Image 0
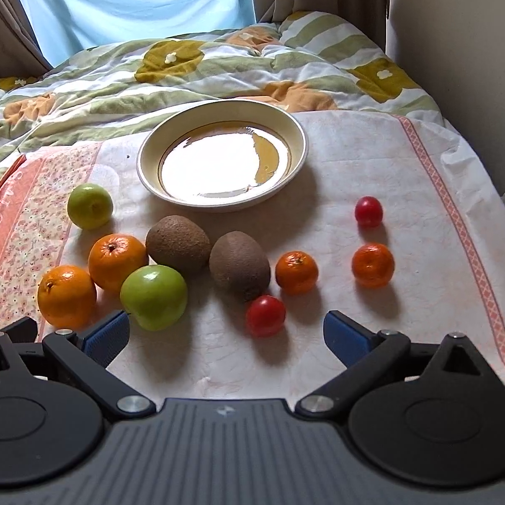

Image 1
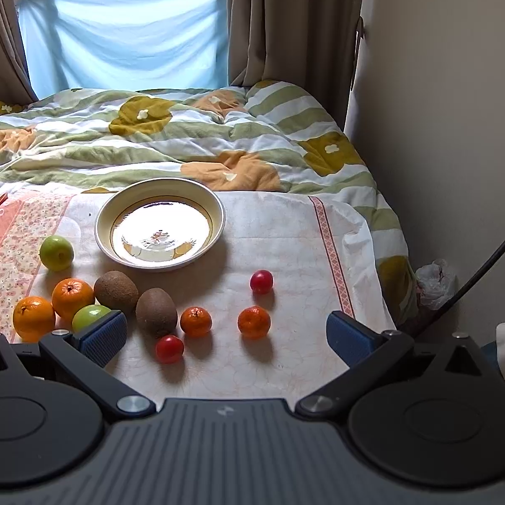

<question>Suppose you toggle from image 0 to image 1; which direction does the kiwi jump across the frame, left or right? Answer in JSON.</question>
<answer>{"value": "left"}</answer>
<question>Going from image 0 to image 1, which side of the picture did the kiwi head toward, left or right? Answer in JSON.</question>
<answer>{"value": "left"}</answer>
